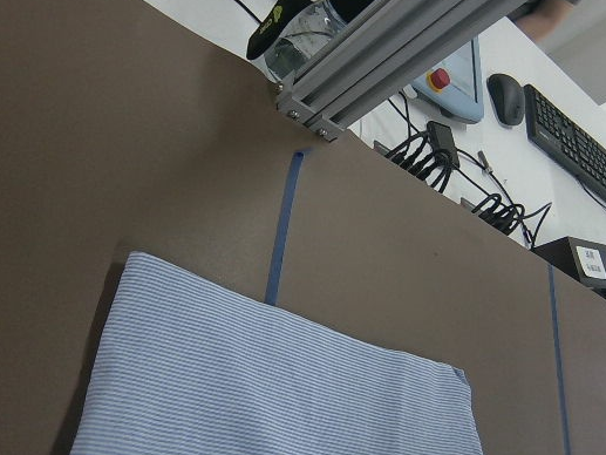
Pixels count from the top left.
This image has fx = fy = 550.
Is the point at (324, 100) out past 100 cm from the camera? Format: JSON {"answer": false}
